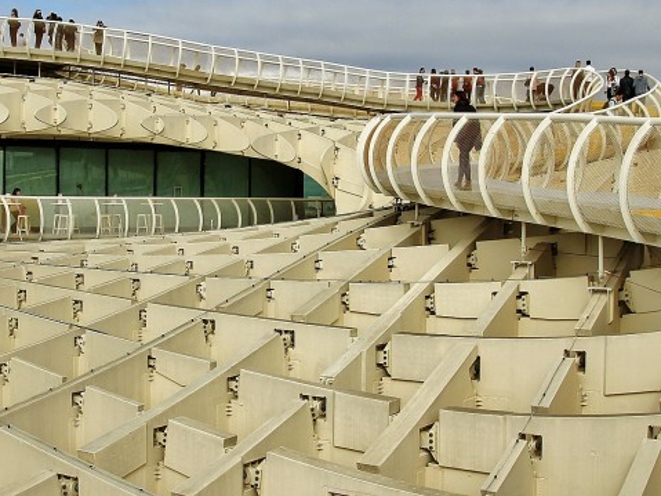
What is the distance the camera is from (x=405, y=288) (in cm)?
1316

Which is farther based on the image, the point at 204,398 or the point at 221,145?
the point at 221,145

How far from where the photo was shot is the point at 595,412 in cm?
1022

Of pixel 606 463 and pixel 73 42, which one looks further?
pixel 73 42

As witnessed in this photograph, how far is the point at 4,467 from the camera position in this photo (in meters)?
10.2

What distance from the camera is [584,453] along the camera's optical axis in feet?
29.8

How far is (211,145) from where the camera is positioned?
84.8ft

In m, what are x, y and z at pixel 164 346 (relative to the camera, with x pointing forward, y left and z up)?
(12.61, 2.36, -1.39)

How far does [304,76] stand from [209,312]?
21681mm

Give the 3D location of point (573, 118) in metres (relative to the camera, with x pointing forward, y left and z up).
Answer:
(11.24, -3.03, 1.63)

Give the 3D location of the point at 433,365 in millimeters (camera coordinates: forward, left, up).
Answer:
(11119, -1256, -1427)

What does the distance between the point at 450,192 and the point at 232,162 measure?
16.1m

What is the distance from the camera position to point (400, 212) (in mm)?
17806

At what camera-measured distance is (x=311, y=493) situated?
358 inches

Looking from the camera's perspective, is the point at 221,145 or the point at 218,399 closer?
the point at 218,399

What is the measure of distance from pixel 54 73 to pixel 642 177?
24775 mm

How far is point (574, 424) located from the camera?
29.9ft

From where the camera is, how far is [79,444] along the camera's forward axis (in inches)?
451

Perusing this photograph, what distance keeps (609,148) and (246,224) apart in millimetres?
16577

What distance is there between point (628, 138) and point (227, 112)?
59.6 ft

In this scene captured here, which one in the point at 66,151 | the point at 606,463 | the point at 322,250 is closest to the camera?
the point at 606,463

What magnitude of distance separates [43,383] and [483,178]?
6.75 meters

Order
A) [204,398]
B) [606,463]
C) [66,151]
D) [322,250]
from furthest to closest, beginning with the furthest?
[66,151] > [322,250] > [204,398] > [606,463]
